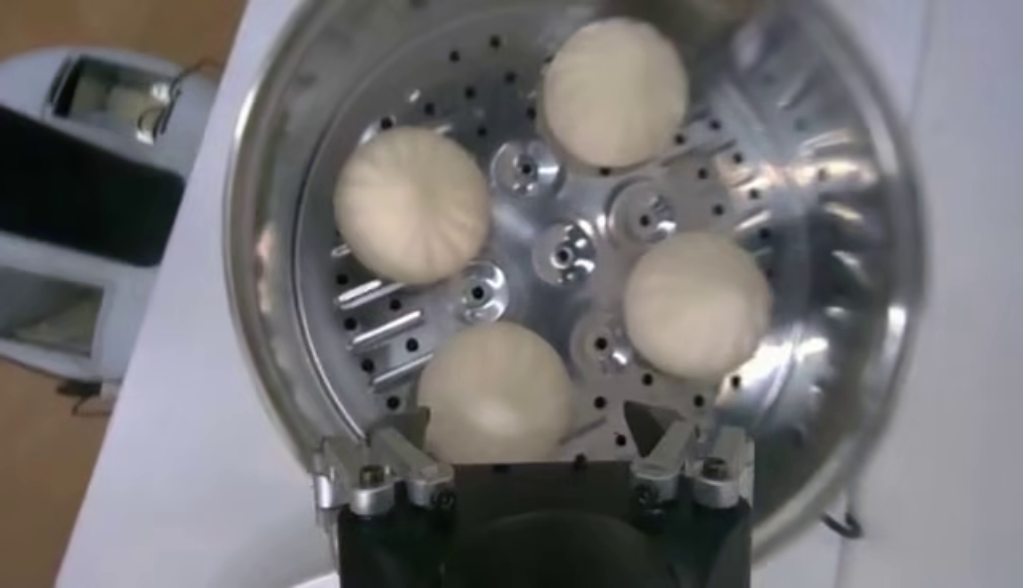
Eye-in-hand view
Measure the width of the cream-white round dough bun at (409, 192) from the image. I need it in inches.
The cream-white round dough bun at (409, 192): about 2.8 in.
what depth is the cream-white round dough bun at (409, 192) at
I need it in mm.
Around 234 mm.
